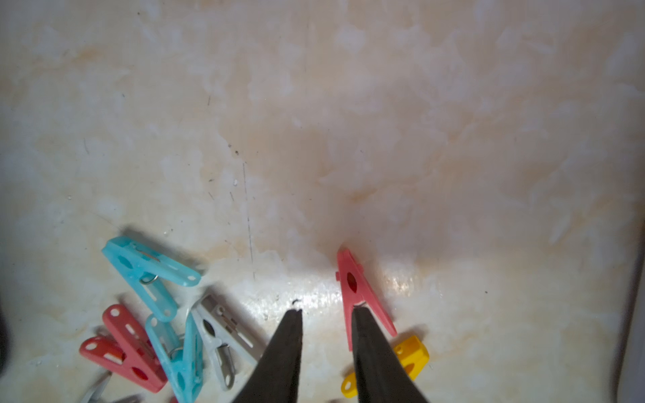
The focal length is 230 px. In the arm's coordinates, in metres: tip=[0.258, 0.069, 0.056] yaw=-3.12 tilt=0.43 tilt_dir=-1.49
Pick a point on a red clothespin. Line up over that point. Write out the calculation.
Red clothespin: at (357, 291)
Where the gripper would land: (332, 283)
Gap right in the image ~ 0.014 m
Gap up in the image ~ 0.000 m
Image right, in the arm's axes = (cos(yaw), sin(yaw)) = (cos(-3.12), sin(-3.12)) = (-1.000, -0.022)
Image up, in the arm's axes = (-sin(yaw), cos(yaw)) = (0.022, -1.000)
Move = gap right * image right + gap up * image up = 0.014 * (-1.000, -0.022) + 0.000 * (0.022, -1.000) = (-0.014, 0.000) m
Goal = tip + move = (0.258, 0.069) + (-0.014, 0.000) = (0.244, 0.069) m
Distance to move = sqrt((-0.014)**2 + 0.000**2) = 0.014 m
Already lined up (within 0.02 m)? 0.014 < 0.02, so yes
